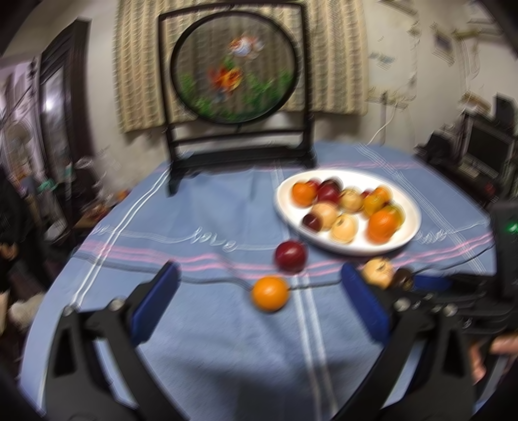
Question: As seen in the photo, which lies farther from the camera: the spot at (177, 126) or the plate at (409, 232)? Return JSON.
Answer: {"estimate": "spot at (177, 126)"}

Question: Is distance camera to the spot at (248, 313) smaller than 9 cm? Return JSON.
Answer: {"estimate": false}

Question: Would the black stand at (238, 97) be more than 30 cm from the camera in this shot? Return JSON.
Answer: {"estimate": true}

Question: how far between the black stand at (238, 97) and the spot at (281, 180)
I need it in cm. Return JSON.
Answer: {"estimate_cm": 22.0}

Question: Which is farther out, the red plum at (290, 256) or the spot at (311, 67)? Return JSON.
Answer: {"estimate": "spot at (311, 67)"}

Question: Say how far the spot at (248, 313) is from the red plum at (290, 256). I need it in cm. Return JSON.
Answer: {"estimate_cm": 8.0}

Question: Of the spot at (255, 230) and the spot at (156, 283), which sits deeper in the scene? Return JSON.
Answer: {"estimate": "spot at (255, 230)"}

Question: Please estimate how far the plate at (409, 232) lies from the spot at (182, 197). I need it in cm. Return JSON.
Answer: {"estimate_cm": 42.5}

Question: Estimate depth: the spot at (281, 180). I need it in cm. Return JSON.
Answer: {"estimate_cm": 44.6}

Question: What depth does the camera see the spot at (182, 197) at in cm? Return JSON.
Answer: {"estimate_cm": 40.0}

